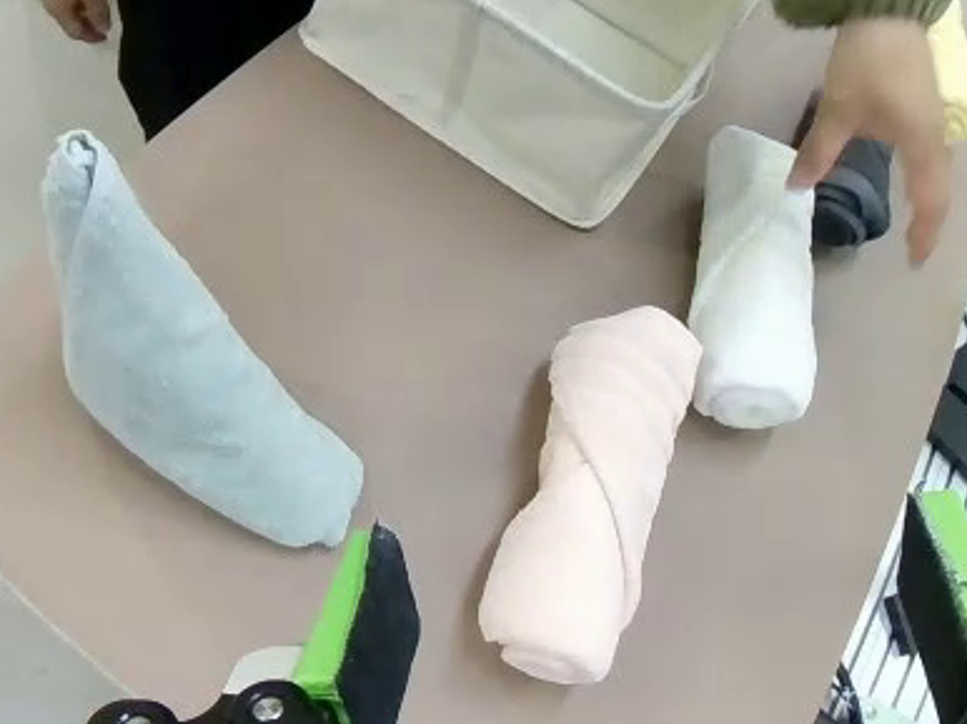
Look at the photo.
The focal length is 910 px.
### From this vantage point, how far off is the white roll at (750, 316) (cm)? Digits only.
59.1

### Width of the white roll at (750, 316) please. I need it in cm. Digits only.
8.0

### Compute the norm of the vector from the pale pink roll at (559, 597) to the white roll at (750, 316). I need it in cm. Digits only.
23.2

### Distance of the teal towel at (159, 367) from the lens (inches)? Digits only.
15.8

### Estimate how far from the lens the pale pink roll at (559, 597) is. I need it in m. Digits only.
0.457

